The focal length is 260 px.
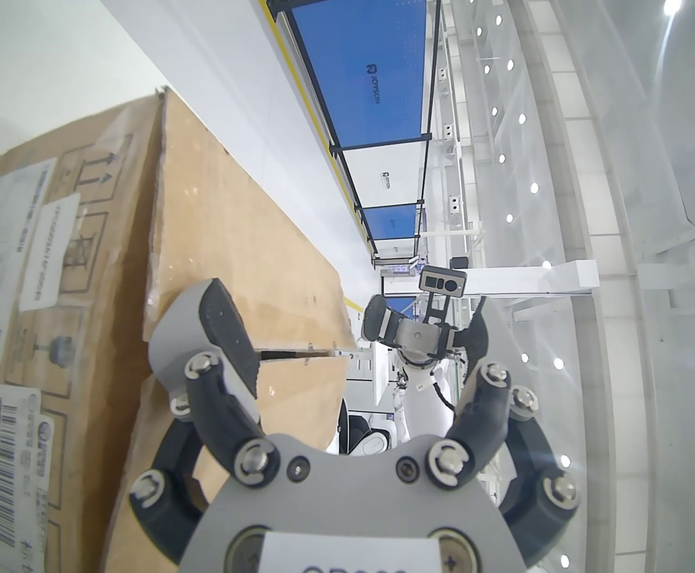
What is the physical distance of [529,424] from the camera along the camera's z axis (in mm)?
73

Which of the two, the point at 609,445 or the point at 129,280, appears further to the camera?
the point at 609,445

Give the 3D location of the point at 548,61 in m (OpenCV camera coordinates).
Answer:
(3.538, -4.123, 4.302)

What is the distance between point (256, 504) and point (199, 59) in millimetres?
1577

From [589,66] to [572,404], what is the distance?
5.897 metres

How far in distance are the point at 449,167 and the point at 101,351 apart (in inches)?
272.24

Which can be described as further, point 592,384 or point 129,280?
point 592,384

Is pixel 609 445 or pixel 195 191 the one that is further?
pixel 609 445

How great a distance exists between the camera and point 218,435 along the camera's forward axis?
0.212 feet

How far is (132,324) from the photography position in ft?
0.320

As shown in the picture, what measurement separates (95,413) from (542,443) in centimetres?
14.4

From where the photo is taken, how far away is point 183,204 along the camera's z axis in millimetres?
111

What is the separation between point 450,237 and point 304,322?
663.3 centimetres

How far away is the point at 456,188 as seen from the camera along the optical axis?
6033 millimetres

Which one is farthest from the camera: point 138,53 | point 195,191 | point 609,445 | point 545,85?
point 545,85

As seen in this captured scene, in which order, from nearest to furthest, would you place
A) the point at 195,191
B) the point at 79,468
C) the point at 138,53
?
the point at 79,468 < the point at 195,191 < the point at 138,53

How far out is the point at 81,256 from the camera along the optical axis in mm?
95

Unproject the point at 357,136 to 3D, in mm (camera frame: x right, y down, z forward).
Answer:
(33, -1668, 2837)

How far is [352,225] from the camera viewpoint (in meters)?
4.158

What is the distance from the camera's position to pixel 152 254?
0.092 metres

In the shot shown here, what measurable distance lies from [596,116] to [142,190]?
634.3cm

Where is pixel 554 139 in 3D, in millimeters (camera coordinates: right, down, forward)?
(3756, -2773, 4610)

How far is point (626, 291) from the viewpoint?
3844 mm
